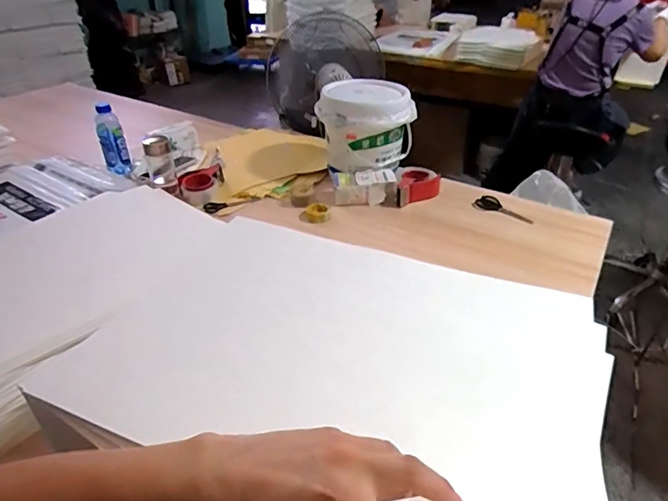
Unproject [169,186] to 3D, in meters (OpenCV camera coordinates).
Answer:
(-0.448, -0.175, 1.273)

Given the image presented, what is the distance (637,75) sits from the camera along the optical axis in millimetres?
2186

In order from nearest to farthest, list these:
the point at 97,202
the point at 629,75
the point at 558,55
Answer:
the point at 97,202, the point at 558,55, the point at 629,75

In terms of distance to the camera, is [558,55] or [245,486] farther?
[558,55]

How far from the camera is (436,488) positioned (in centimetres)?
31.8

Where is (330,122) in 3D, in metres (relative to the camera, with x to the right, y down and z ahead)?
(-0.008, -0.352, 1.270)

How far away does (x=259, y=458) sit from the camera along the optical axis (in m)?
0.32

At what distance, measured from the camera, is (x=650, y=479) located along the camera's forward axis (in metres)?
1.47

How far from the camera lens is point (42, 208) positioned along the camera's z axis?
1243 mm

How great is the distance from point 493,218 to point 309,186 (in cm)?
52.5

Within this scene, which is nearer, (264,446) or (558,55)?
(264,446)

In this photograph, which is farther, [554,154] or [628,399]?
[554,154]

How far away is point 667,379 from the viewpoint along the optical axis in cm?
173.3

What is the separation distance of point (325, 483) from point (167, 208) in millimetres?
894

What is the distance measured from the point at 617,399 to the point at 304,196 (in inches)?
54.27

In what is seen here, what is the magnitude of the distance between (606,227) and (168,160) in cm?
122.4

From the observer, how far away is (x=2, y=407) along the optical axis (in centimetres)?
65.3

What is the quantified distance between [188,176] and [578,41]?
1685 mm

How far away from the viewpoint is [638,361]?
1818mm

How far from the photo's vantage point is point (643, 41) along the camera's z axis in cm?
186.0

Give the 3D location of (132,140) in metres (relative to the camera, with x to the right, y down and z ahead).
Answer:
(-0.683, -0.373, 1.593)

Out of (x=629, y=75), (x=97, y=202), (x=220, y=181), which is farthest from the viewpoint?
(x=629, y=75)

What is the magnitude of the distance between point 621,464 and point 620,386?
35.0cm
